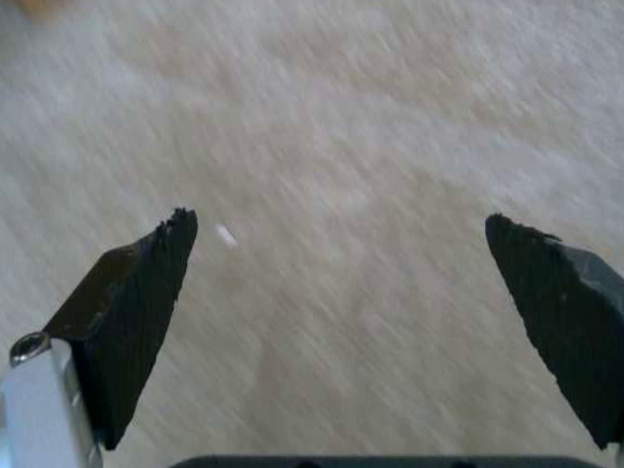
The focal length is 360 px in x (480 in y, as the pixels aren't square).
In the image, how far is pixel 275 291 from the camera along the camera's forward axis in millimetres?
209

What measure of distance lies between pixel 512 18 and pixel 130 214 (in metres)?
0.345

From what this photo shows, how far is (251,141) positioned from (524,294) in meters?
0.200

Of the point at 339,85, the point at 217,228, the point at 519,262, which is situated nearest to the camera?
the point at 519,262

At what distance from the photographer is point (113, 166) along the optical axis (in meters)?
0.253

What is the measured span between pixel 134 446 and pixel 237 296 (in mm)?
75

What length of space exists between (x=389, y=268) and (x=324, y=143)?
0.087 m

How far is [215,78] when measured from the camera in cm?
29.2

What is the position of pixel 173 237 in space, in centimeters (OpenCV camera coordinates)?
(-4.2, 0.1, 10.8)

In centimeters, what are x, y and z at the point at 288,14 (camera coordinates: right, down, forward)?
(-2.2, -15.4, 32.9)

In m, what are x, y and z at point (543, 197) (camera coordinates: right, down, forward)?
(0.154, -0.018, 0.234)

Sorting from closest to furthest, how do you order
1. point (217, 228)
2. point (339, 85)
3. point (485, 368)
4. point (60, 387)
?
point (60, 387)
point (485, 368)
point (217, 228)
point (339, 85)

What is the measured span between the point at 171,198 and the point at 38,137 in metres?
0.120

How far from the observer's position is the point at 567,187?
237 millimetres

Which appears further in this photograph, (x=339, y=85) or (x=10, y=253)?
(x=339, y=85)

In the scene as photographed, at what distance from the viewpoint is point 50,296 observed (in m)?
0.211

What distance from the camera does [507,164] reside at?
0.813 feet

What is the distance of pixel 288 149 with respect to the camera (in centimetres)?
25.7

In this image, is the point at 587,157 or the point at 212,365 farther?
the point at 587,157

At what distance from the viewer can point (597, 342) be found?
0.259ft

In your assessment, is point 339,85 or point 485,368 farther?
point 339,85

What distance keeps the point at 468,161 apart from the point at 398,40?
0.114m

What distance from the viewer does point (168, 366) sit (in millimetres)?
192
